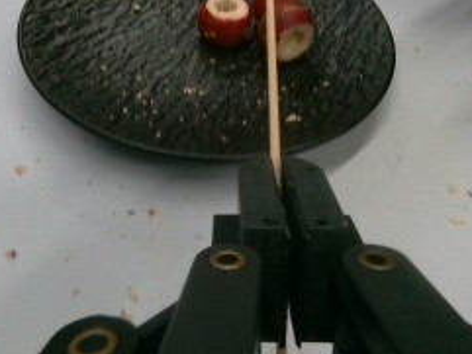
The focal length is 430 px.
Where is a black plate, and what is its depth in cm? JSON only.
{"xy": [167, 94], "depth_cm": 21.7}
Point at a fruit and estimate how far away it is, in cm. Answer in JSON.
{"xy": [226, 16], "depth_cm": 23.4}
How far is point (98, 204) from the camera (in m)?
0.19
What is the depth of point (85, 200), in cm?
18.9
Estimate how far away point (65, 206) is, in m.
0.19
